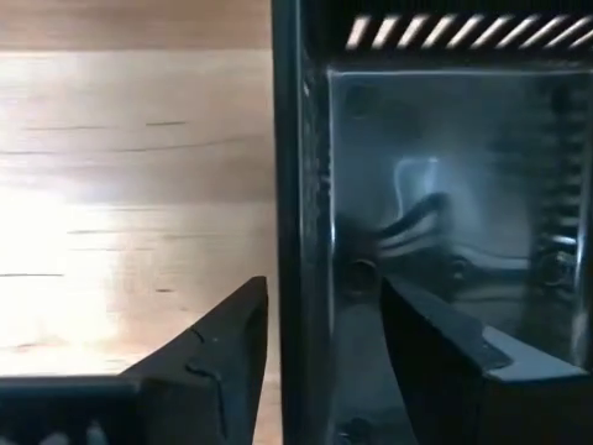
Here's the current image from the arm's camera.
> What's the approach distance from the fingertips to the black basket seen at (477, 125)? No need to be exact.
3 cm
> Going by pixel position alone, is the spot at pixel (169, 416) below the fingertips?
yes
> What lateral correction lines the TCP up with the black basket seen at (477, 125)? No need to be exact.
right by 5 cm
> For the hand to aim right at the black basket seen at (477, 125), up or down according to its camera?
up
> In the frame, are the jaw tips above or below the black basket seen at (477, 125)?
below
